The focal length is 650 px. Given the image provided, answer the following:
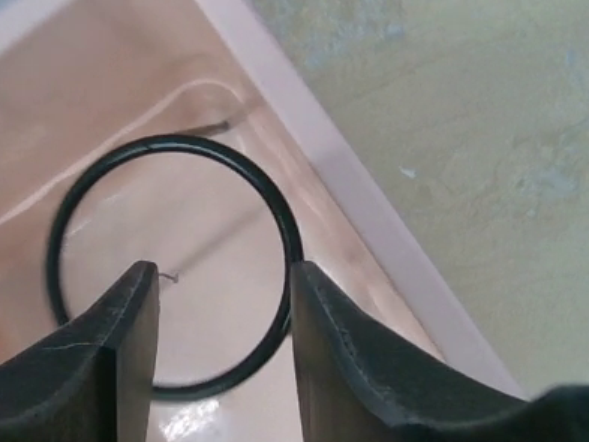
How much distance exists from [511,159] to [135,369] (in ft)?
0.810

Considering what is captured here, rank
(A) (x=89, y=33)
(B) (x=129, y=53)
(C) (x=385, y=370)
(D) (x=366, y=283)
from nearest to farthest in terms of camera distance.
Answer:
(C) (x=385, y=370) < (A) (x=89, y=33) < (B) (x=129, y=53) < (D) (x=366, y=283)

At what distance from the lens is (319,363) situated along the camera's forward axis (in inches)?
4.14

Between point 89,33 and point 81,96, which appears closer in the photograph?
point 89,33

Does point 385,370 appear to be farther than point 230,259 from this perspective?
No

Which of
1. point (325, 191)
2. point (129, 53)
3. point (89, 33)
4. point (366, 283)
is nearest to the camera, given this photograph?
point (325, 191)

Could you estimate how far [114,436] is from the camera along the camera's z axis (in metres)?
0.091

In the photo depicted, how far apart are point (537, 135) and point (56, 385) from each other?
11.11 inches

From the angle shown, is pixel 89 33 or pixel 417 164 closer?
pixel 89 33

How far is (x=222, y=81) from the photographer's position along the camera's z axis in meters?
0.277

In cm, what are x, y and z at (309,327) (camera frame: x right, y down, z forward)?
(0.2, 1.9, 11.7)

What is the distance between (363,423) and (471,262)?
253mm

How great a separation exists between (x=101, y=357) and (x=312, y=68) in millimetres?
255

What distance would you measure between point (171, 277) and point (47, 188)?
75 millimetres

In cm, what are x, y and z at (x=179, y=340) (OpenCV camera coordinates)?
(-5.8, 5.9, 32.0)

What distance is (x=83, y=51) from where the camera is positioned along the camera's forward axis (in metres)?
0.211

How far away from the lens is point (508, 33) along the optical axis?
0.317 m

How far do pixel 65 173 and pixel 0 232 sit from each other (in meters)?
0.047

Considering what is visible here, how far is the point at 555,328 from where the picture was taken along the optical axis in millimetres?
310

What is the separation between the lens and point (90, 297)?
32.3 cm

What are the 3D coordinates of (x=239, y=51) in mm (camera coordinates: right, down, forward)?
(-16, -47, 178)

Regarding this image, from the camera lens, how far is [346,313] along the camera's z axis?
0.111 meters

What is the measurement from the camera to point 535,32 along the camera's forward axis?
0.316 metres
